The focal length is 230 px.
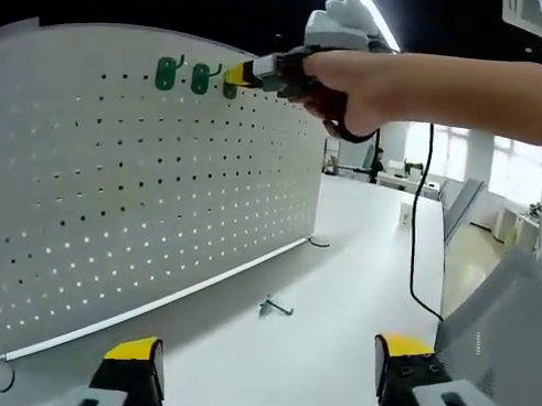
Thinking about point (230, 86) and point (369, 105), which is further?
point (230, 86)

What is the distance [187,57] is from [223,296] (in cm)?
35.0

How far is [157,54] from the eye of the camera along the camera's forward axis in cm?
21.5

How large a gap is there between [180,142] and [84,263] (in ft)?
0.624

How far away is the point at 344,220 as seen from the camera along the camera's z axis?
79.4 cm

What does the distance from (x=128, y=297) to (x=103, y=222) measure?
11.1cm

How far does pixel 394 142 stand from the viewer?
4.837 meters

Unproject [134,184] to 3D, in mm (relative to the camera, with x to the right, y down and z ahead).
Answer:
(-159, -25, 240)

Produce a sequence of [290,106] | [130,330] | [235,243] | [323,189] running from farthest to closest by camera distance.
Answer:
[323,189] → [290,106] → [235,243] → [130,330]

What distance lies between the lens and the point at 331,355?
0.764ft

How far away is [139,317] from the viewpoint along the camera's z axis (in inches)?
10.31

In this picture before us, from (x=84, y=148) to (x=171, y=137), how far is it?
11.0 centimetres

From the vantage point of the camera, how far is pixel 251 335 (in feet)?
0.860

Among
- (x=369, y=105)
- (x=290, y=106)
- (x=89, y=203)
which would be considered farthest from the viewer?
(x=290, y=106)

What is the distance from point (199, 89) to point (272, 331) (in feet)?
1.093

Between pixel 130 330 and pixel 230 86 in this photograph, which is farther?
pixel 230 86

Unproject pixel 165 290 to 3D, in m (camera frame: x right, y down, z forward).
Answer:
(-0.155, 0.124, 0.298)

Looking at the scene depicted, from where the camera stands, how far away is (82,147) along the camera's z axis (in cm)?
18.1

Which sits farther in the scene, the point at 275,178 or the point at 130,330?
the point at 275,178

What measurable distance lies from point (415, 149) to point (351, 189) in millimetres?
4339

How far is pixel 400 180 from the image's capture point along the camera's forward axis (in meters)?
3.166

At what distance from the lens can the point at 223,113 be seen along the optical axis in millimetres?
315

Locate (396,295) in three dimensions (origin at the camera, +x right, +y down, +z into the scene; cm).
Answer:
(23.5, 16.3, 36.2)
